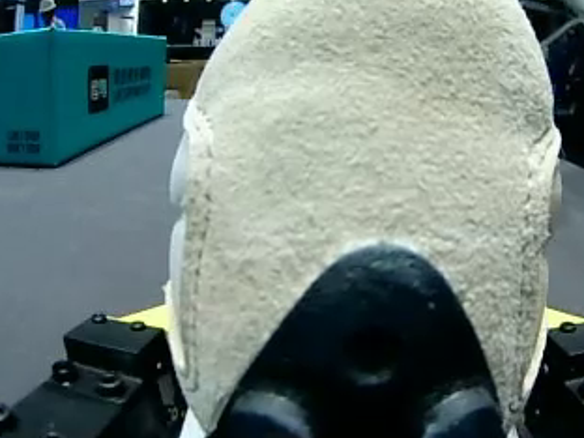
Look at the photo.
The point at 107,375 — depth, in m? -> roughly 0.069 m
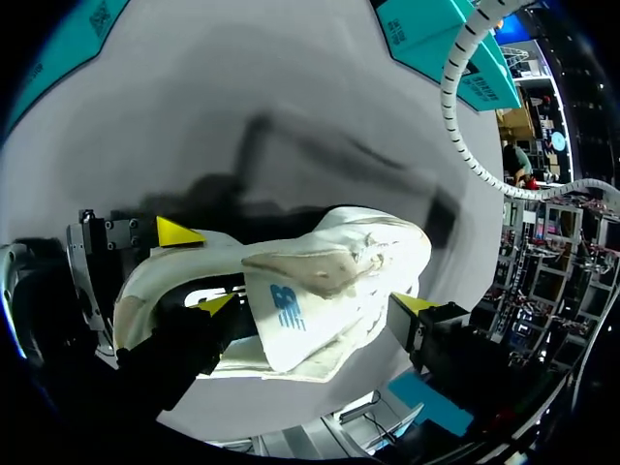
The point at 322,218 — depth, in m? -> roughly 0.207 m
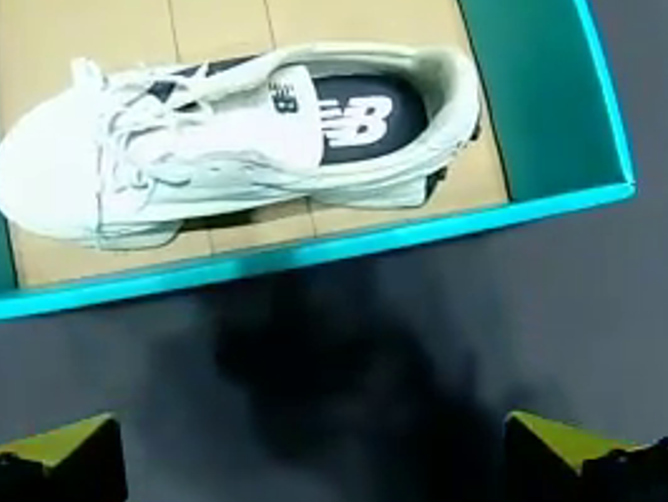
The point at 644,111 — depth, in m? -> roughly 0.395 m
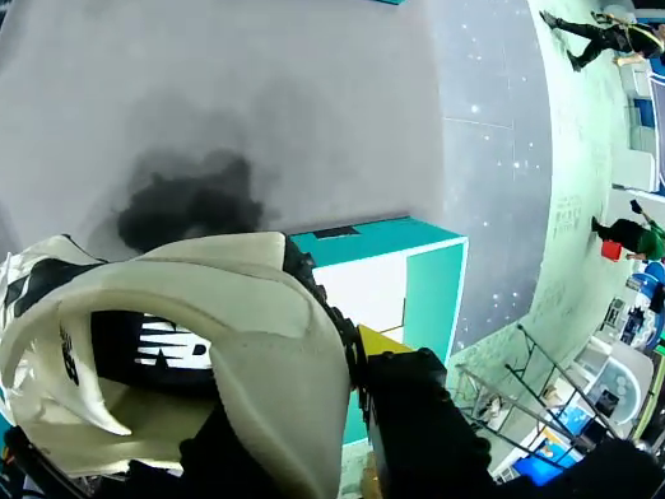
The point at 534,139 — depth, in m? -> roughly 0.499 m
